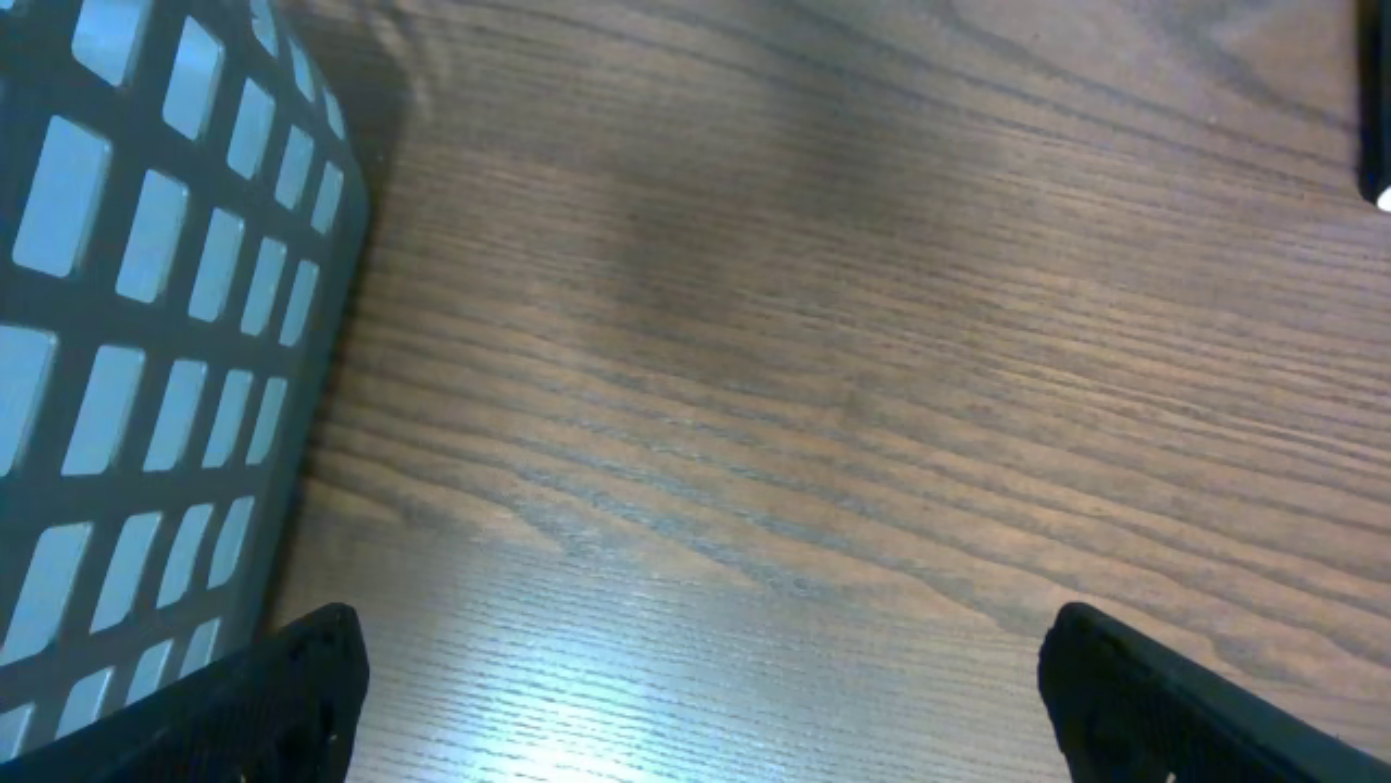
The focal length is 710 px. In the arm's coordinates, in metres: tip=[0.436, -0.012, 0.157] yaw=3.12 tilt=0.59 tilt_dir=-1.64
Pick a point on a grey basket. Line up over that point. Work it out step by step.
Grey basket: pixel (185, 194)
Spot straight below the gripper: (682, 545)
Error right in the picture: about -0.109 m
Error up in the picture: about 0.082 m
Picture right, in the arm's axes = (cos(yaw), sin(yaw)) = (cos(3.12), sin(3.12)) = (-1.000, 0.022)
Picture up, in the arm's axes = (-sin(yaw), cos(yaw)) = (-0.022, -1.000)
Move = error right * picture right + error up * picture up = -0.109 * (-1.000, 0.022) + 0.082 * (-0.022, -1.000) = (0.107, -0.084) m
Goal = tip + move = (0.436, -0.012) + (0.107, -0.084) = (0.543, -0.096) m
Length of the move = sqrt(0.107^2 + (-0.084)^2) = 0.136 m
Lined up before the move (within 0.02 m)? 0.136 >= 0.02, so no
